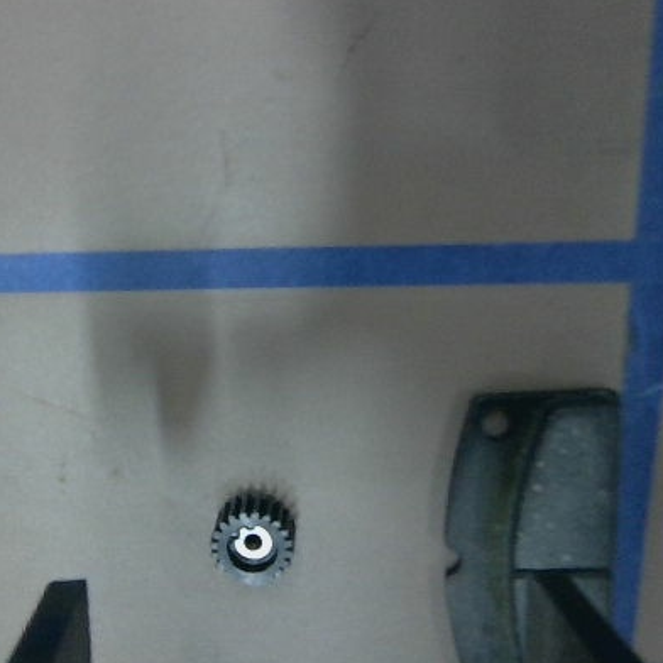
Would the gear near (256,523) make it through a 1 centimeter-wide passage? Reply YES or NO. NO
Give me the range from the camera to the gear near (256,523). 21.1 centimeters
